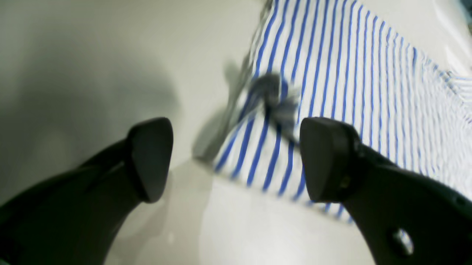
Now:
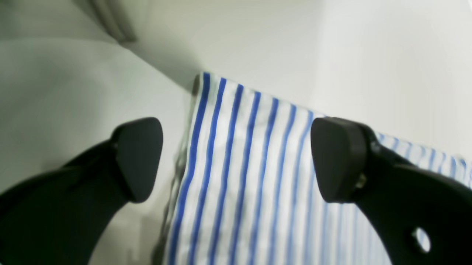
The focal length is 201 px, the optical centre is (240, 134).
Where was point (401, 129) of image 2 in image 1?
[391, 86]
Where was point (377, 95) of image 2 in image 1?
[376, 62]
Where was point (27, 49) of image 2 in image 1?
out of view
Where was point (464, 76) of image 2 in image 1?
[423, 75]
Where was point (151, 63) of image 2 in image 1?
out of view
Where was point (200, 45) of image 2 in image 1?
out of view
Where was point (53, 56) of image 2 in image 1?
out of view
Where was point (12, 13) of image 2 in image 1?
out of view
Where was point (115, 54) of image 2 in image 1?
out of view
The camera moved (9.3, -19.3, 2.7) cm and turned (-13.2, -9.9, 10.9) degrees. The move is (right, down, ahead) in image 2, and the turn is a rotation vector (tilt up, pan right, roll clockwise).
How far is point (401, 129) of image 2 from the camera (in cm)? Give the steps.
Match in image 1: (391, 86)
Lens distortion: small
Without the rotation = (391, 86) rotated by (13.2, 9.9, -10.9) degrees = (457, -22)
Parallax in y = -22 - 129 = -151 px
Pixels from centre = -22 - 134 = -156 px
Depth = (focal length · move down - pixels from centre · move ahead) / parallax = (201 · (-19.3) - (-156) · 2.7) / (-151) = (-3879.3 - (-421.2)) / (-151) = -3458.1 / (-151) = 22.9 cm
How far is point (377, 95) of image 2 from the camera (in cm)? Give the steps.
Match in image 1: (376, 62)
Lens distortion: small
Without the rotation = (376, 62) rotated by (13.2, 9.9, -10.9) degrees = (434, -52)
Parallax in y = -52 - 95 = -147 px
Pixels from centre = -52 - 134 = -186 px
Depth = (focal length · move down - pixels from centre · move ahead) / parallax = (201 · (-19.3) - (-186) · 2.7) / (-147) = (-3879.3 - (-502.2)) / (-147) = -3377.1 / (-147) = 23.0 cm
